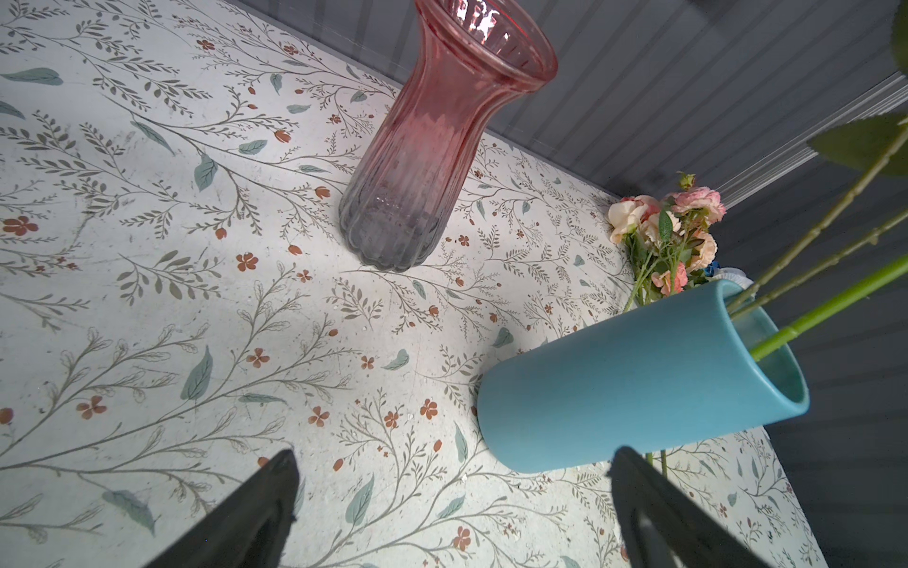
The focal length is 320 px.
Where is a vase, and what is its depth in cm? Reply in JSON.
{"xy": [654, 381], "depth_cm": 17.5}
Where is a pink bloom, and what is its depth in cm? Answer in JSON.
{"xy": [701, 198], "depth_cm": 53.4}
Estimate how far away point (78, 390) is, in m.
0.19
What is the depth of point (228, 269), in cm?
25.8
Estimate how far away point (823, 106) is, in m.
0.57
